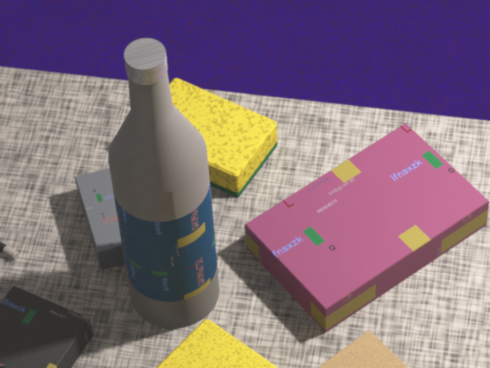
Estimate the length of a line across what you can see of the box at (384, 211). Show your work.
Physical size: about 18.1 cm
Edge pixels: (279, 282), (452, 166)
Size in pixels = sqrt((452 - 279)^2 + (282 - 166)^2) = 208 px
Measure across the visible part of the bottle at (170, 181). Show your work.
Physical size: about 7.5 cm
Edge pixels: (112, 189), (209, 177)
Size in pixels = sqrt((209 - 112)^2 + (189 - 177)^2) = 98 px
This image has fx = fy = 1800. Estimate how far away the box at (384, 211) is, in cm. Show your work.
Depth = focal length * physical size / size in pixels = 1800 * 18.1 / 208 = 156.6 cm
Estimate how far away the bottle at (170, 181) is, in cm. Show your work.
Depth = focal length * physical size / size in pixels = 1800 * 7.5 / 98 = 137.8 cm
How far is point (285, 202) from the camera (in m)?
1.532
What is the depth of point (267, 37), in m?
2.953
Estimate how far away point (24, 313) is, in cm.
148.3
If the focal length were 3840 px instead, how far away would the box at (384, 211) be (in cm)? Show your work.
Depth = focal length * physical size / size in pixels = 3840 * 18.1 / 208 = 334.2 cm
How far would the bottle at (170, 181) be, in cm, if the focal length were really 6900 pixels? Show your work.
Depth = focal length * physical size / size in pixels = 6900 * 7.5 / 98 = 528.1 cm
